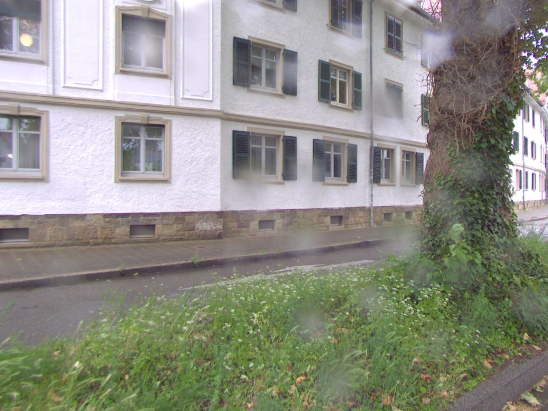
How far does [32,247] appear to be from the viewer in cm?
1113

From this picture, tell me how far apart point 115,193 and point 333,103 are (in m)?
8.57

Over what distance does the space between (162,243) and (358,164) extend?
346 inches

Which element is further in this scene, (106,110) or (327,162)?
(327,162)

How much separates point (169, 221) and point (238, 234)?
7.54ft

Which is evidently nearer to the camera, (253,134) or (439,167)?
(439,167)

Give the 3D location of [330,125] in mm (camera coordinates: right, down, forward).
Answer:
(2205, -2978, 15735)

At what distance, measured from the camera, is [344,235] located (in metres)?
13.9

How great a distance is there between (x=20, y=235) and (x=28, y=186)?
49.3 inches

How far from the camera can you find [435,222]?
15.6 ft

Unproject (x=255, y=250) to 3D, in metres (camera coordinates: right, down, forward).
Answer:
(-0.46, 1.11, 10.68)

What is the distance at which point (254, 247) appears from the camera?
1115 cm

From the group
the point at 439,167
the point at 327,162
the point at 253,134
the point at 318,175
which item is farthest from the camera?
the point at 327,162

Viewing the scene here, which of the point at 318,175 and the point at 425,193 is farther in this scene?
the point at 318,175

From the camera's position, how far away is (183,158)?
12531 mm

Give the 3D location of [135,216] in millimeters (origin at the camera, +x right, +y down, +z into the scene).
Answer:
(-3898, 295, 12005)

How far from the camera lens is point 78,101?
37.4 feet

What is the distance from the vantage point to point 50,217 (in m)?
11.3

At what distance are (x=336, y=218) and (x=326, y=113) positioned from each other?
157 inches

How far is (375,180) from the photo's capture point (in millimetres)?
17588

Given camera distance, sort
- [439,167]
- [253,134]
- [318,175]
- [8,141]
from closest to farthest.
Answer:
[439,167] → [8,141] → [253,134] → [318,175]

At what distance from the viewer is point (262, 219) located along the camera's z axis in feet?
46.5

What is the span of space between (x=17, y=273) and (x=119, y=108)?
17.6 ft
